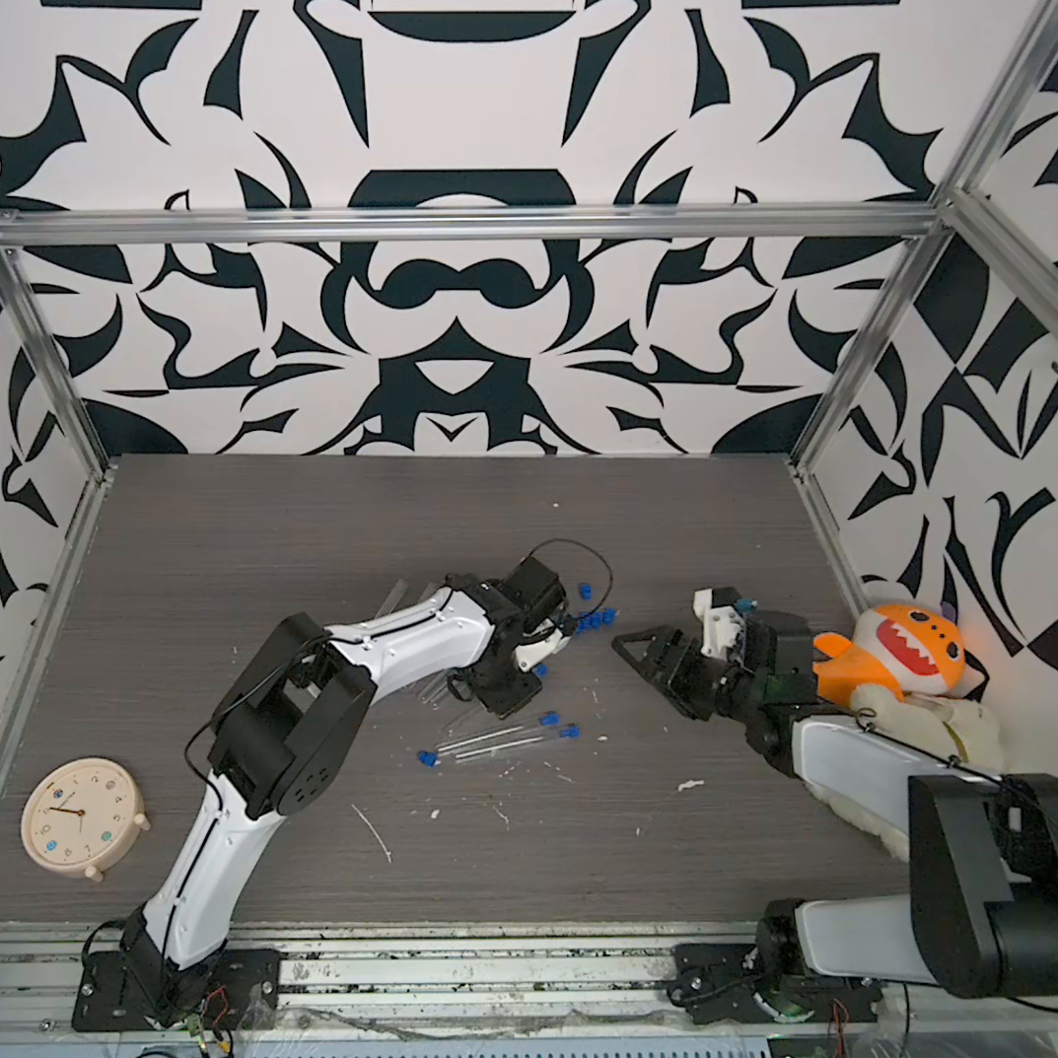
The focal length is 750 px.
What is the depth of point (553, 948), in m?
0.779
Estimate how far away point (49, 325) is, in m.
1.098
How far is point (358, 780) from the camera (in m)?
0.896
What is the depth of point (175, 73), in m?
0.838
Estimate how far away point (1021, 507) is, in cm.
84.7
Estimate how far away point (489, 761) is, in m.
0.910
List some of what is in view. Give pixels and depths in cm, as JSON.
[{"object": "beige round alarm clock", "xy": [84, 815], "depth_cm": 83.8}, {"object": "test tube front most", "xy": [571, 732], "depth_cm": 93.0}]
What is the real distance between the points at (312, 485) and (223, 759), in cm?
73.1
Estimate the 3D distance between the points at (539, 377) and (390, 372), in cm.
23.5
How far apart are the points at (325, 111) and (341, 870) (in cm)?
86.8
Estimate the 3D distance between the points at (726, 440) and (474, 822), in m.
0.781
